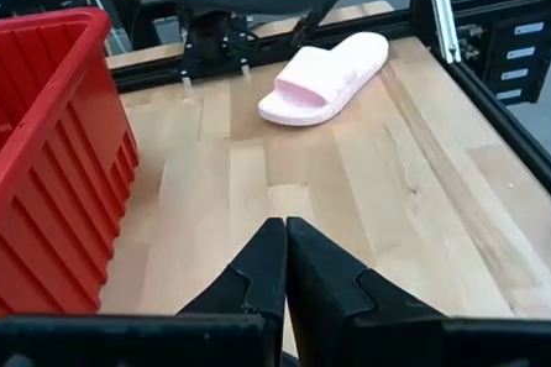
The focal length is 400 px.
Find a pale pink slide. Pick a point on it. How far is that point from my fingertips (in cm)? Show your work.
Where the fingertips would meet: pixel (284, 238), depth ≈ 11.0 cm
Pale pink slide: pixel (324, 75), depth ≈ 57.1 cm
Ahead = object depth − fingertip depth = 57.1 − 11.0 = 46.1 cm
Right of the fingertips ≈ 10.0 cm
Down from the fingertips ≈ -15.0 cm
Distance = √(ahead² + right² + down²) = √(46.1² + 10.0² + (-15.0)²) = 49.5 cm
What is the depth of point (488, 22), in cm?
67.8
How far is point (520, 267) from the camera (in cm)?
35.2
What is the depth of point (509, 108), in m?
0.77
